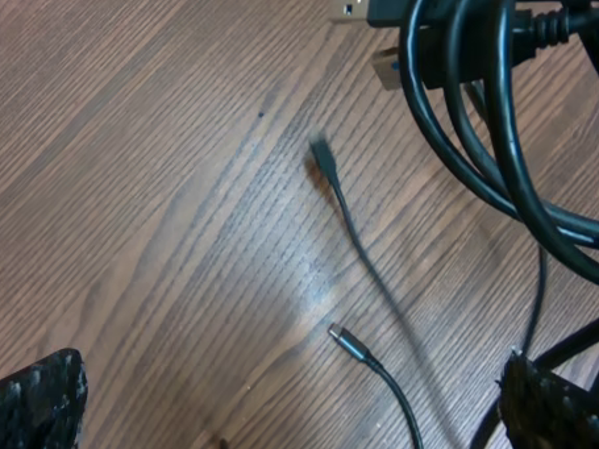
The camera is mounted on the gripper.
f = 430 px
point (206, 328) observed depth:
28.2 centimetres
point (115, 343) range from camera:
27.9 centimetres
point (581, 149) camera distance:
31.1 centimetres
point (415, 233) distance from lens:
29.7 centimetres
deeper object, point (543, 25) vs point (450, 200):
Point (450, 200)
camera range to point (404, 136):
30.8 centimetres
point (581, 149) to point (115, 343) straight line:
35.4 centimetres
